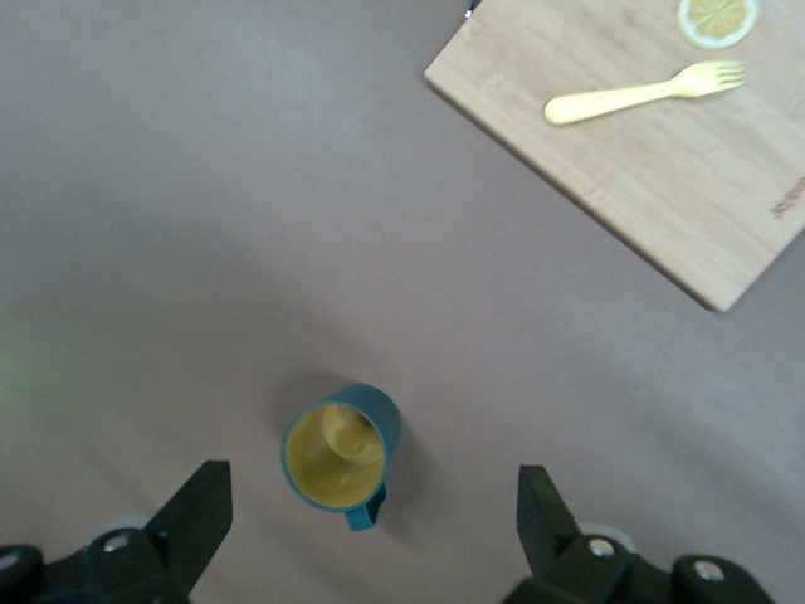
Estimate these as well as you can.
1. Suppose two grippers wait at opposite side edges of the image. Which one, right or left, has the shorter reach to the cutting board @ (697, 181)?
right
2. To nudge the cup with the gripper, which way should the gripper head, left or right, from the camera's view?
left
